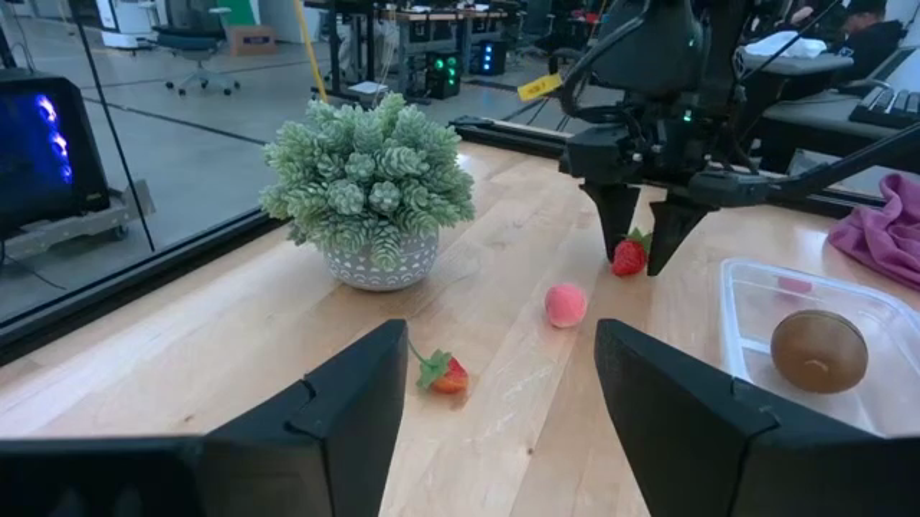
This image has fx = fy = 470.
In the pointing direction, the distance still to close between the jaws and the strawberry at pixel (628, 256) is 301 millimetres.
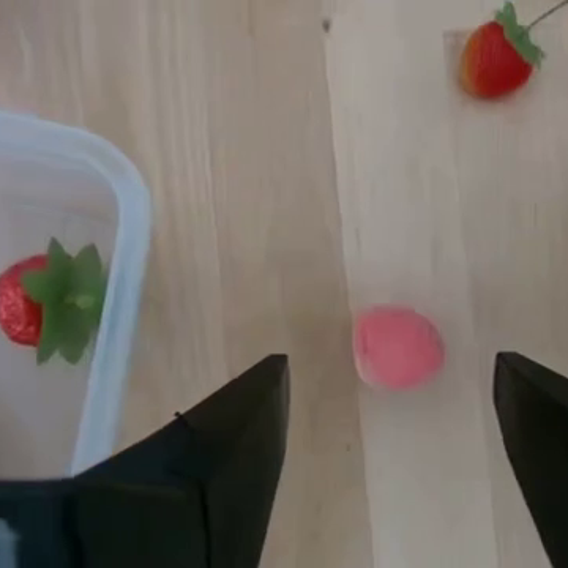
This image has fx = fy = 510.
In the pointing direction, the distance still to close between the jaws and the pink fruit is 55 millimetres.
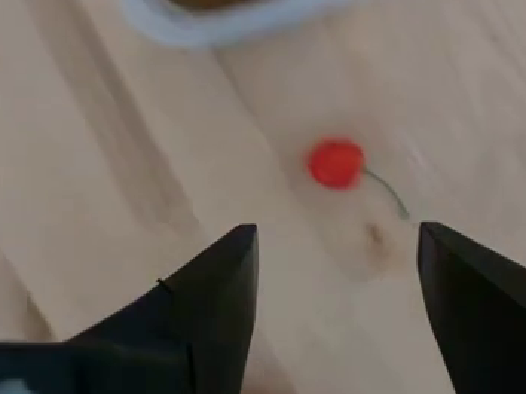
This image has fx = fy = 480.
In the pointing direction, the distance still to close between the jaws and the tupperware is 83 millimetres.
